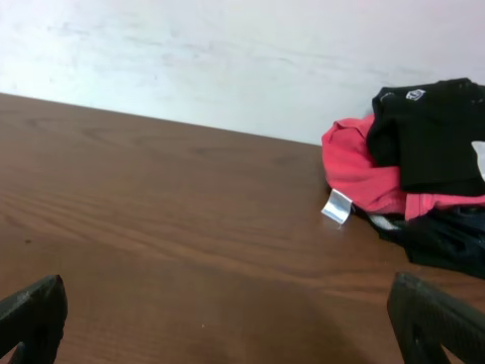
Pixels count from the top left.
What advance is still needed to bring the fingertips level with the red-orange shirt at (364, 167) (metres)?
About 0.310 m.
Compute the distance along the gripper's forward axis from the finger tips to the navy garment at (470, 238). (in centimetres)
About 21.4 cm.
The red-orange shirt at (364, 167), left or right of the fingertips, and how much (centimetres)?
17.3 cm right.
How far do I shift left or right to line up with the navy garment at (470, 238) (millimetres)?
256 mm right.
